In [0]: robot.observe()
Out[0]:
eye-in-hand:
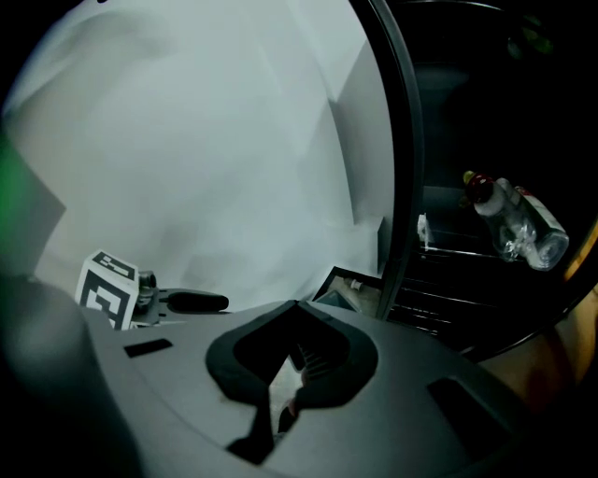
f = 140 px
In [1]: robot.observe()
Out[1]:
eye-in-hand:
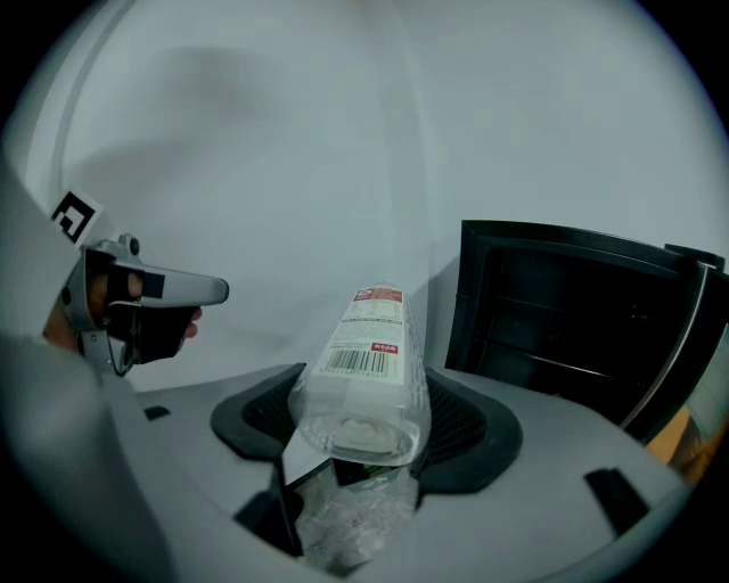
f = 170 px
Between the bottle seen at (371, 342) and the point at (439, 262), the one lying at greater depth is the point at (439, 262).
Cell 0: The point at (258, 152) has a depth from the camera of 14.4 inches.
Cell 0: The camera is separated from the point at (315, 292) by 28.0 inches.
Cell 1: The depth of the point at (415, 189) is 20.7 inches.
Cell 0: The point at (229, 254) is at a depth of 13.7 inches.
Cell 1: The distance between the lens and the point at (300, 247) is 16.0 inches.
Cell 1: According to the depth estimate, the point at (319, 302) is 18.8 inches from the camera.
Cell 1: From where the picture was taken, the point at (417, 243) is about 22.7 inches away.
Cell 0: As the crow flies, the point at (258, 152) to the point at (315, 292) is 26.6 inches.
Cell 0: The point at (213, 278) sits 12.5 inches from the camera.
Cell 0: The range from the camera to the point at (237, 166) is 13.0 inches.
